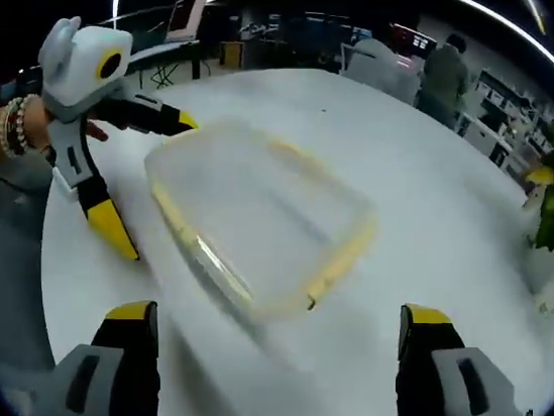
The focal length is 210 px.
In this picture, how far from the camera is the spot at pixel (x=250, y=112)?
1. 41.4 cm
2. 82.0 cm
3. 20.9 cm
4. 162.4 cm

1

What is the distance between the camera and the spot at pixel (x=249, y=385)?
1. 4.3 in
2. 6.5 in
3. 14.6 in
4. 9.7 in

1

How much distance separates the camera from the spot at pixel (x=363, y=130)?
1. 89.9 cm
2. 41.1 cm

2

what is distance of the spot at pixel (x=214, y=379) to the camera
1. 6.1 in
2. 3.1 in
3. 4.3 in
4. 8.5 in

3

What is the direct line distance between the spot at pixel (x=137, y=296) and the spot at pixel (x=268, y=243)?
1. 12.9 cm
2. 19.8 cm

1

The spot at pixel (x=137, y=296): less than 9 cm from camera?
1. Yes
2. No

2

